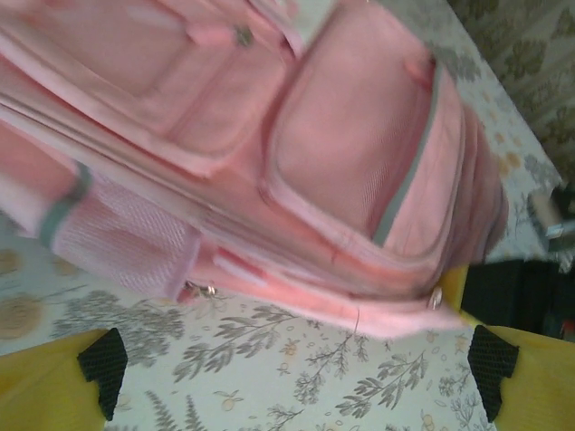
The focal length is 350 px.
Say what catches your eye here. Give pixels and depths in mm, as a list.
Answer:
- bag (359, 161): 245 mm

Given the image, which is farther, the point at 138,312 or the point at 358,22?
the point at 358,22

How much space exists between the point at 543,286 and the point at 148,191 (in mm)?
255

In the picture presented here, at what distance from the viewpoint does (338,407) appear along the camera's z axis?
0.955 ft

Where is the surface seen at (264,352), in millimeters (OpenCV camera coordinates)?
(-18, 112, 286)

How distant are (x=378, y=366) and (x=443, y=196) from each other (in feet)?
0.543

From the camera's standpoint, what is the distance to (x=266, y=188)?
21.2cm

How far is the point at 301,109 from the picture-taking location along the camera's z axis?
0.235m

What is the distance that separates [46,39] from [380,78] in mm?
227

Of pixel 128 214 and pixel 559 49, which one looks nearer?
pixel 128 214

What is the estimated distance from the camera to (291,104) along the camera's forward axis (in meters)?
0.231

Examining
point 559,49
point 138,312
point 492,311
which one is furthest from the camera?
point 559,49

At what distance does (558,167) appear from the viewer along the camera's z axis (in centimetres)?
61.9

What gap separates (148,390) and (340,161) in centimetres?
20.9

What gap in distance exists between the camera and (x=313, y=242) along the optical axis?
0.708 ft

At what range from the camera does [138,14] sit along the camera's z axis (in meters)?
0.212

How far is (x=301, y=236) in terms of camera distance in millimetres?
214

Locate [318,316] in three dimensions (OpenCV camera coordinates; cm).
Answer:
(2.1, 7.0, 24.4)
